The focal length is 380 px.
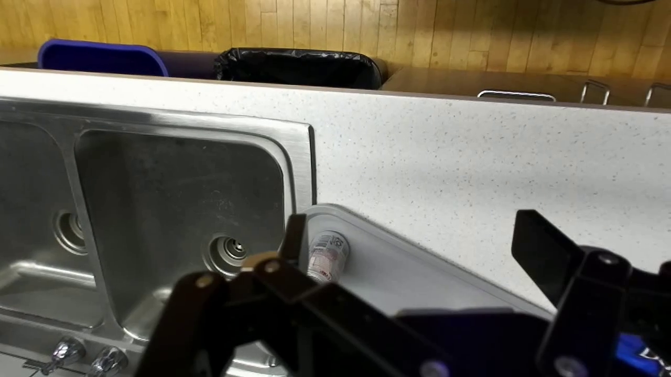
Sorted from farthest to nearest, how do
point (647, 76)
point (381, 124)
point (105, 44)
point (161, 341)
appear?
1. point (647, 76)
2. point (105, 44)
3. point (381, 124)
4. point (161, 341)

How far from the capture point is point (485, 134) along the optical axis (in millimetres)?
454

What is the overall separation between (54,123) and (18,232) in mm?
456

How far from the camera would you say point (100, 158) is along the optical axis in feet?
2.167

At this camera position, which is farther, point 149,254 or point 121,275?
point 149,254

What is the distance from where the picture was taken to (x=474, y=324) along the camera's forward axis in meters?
0.090

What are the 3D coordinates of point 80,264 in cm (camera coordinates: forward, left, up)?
(87.2, 59.0, -18.4)

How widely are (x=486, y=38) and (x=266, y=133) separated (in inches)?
39.95

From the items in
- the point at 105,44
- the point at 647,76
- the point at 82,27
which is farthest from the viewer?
the point at 82,27

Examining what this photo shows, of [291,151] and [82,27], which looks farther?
[82,27]

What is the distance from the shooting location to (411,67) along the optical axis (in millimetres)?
1283

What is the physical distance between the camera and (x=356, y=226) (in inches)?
20.95

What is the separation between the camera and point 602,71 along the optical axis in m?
1.209

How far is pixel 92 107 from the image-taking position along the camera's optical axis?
1.866 ft

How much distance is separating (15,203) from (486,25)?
1370mm

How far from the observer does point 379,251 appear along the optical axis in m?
0.538

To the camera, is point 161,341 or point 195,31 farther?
point 195,31

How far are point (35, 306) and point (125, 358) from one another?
0.241 metres

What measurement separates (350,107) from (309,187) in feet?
0.414

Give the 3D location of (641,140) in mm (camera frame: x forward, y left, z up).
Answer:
(418, -330, 48)

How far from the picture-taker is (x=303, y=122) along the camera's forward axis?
50.1 cm

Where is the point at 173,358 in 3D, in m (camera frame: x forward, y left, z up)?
(0.079, 0.034, -0.036)

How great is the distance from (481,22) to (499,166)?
0.955 meters
